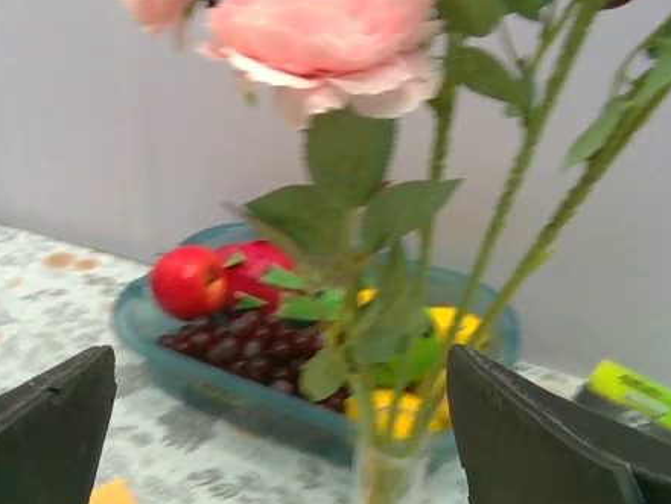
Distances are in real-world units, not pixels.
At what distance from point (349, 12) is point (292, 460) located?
16.96 inches

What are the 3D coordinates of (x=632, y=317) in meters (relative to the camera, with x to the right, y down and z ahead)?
(0.291, 0.065, 0.609)

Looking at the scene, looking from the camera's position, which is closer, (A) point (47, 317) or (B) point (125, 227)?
(A) point (47, 317)

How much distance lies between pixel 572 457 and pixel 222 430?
495 millimetres

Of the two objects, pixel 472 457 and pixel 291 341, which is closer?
pixel 472 457

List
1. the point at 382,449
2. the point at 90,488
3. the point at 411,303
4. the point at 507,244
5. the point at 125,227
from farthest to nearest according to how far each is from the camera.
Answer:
1. the point at 125,227
2. the point at 507,244
3. the point at 382,449
4. the point at 411,303
5. the point at 90,488

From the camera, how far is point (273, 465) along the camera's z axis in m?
0.513

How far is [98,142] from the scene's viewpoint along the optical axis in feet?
2.417

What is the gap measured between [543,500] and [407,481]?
0.217m

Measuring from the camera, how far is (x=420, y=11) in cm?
18.2

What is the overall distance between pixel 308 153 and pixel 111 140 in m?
0.590

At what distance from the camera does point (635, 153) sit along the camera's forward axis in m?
0.543

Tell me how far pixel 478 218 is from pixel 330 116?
442mm

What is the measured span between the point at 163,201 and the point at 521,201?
0.424 m

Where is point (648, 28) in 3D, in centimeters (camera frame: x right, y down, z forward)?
(24.7, -17.6, 50.1)

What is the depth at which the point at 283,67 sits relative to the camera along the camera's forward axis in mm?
175

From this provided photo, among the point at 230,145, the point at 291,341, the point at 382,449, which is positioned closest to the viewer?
the point at 382,449

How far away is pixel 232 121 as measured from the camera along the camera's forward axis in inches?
26.07

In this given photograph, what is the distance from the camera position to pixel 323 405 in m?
0.490

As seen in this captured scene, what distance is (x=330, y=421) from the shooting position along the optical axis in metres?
0.463

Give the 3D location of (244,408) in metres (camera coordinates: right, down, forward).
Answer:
(-0.081, 0.138, 0.516)

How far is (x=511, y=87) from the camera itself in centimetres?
22.6

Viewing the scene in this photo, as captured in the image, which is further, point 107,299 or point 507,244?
point 107,299
